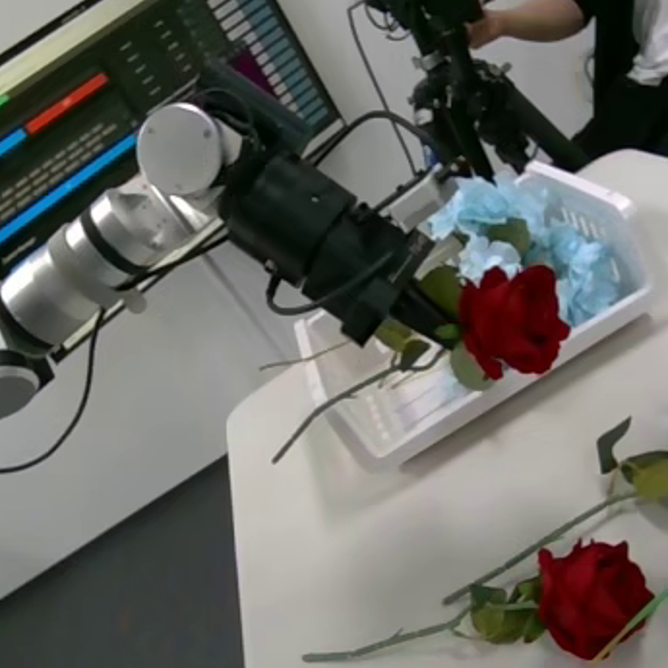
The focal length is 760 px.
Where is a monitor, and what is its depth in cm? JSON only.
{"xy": [6, 157], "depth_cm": 182.1}
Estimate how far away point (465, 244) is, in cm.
83.7
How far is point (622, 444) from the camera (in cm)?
66.3
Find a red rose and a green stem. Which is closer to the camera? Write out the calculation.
Red rose: at (587, 601), depth ≈ 49.7 cm
Green stem: at (603, 506), depth ≈ 61.7 cm
Compare the depths: 49.7 < 61.7
Closer to the camera: red rose
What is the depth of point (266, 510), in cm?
92.9
